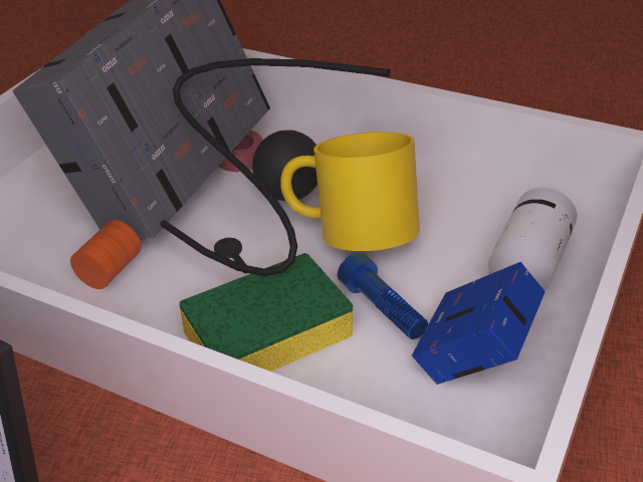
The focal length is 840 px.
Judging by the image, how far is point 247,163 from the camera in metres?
0.83

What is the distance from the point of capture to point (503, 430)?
59.0 cm

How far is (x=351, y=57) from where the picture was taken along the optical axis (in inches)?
40.45

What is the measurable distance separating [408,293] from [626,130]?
9.77 inches

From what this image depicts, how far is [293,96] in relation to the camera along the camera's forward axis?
0.88 m

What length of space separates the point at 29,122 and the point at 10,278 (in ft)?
0.96

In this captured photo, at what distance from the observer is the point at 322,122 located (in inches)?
34.85

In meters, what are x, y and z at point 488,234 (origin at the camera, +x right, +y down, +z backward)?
(0.149, -0.006, -0.756)

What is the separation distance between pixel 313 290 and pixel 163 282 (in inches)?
5.62

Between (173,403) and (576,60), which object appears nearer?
(173,403)

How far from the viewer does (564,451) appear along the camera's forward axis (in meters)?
0.49

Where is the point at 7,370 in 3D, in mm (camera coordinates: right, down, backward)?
(-149, 61, -393)

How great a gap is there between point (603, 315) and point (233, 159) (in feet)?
1.03

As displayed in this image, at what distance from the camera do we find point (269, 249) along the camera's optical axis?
29.31 inches

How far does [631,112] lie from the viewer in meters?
0.92

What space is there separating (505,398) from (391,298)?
11.4 centimetres

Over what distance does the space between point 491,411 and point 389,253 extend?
0.18 meters

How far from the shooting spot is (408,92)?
81.7cm

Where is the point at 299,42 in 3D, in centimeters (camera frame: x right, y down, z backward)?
(-2.7, -25.1, -106.2)
